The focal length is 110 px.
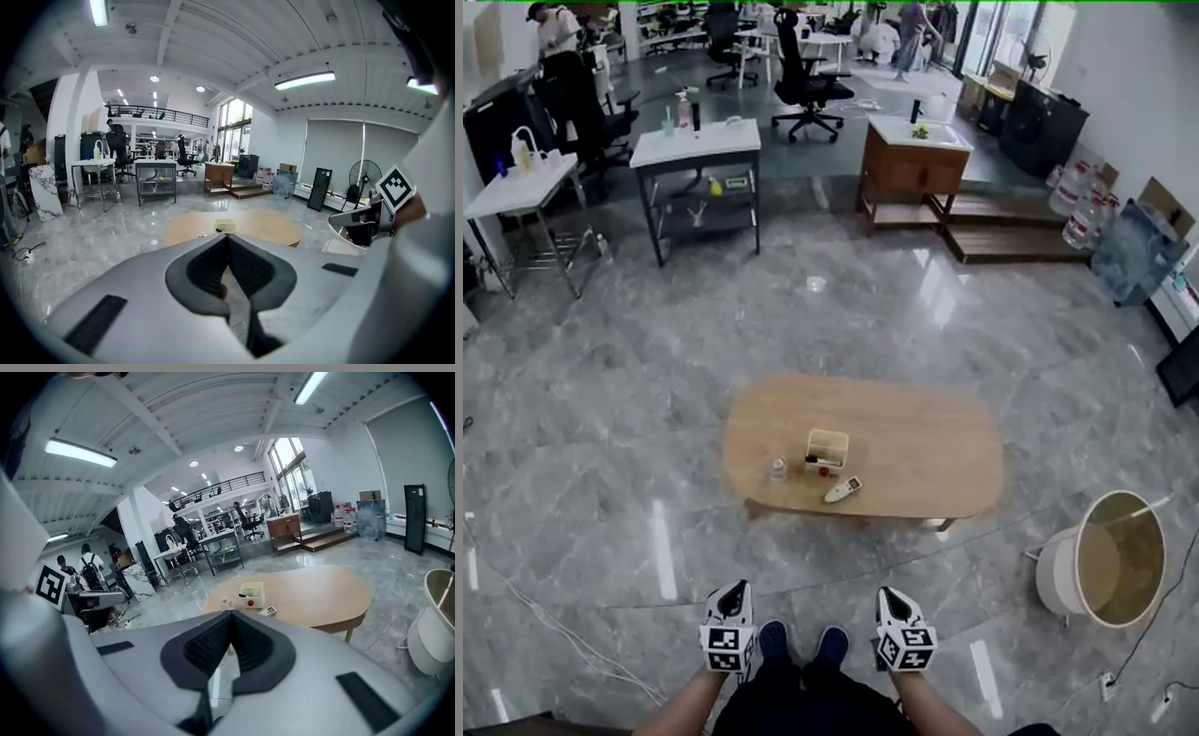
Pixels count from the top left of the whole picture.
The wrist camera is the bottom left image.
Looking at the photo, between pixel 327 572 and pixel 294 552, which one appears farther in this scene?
pixel 294 552

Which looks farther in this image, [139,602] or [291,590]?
[139,602]

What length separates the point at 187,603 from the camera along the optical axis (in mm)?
1610

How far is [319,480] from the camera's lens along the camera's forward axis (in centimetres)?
266.6

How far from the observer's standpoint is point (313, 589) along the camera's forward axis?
0.52 m

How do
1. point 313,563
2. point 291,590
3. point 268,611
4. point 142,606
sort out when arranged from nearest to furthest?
1. point 268,611
2. point 291,590
3. point 313,563
4. point 142,606

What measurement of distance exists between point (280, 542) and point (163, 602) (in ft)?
8.84

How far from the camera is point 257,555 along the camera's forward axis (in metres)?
2.52

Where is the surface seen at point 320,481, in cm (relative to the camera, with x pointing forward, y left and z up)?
(265.2, -301.5, 241.8)

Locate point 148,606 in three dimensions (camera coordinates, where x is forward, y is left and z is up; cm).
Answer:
(181.7, 154.4, -101.4)

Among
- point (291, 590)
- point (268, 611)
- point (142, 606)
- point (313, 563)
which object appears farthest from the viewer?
point (142, 606)

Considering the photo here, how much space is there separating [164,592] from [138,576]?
27.59 inches

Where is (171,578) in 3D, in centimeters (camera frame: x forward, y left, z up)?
(297.3, 159.3, -69.4)

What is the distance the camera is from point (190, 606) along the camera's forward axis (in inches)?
59.14

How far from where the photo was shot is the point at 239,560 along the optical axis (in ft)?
7.39

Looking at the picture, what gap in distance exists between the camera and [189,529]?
254.4 centimetres

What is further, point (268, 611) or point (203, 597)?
point (203, 597)

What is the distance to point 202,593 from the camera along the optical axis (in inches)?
69.61

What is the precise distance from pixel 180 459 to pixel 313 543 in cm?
323.9

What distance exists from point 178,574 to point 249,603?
2158 mm

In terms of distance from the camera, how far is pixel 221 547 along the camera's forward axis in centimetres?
235.7

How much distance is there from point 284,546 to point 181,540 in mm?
2423

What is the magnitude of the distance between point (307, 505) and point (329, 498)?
86.1 cm
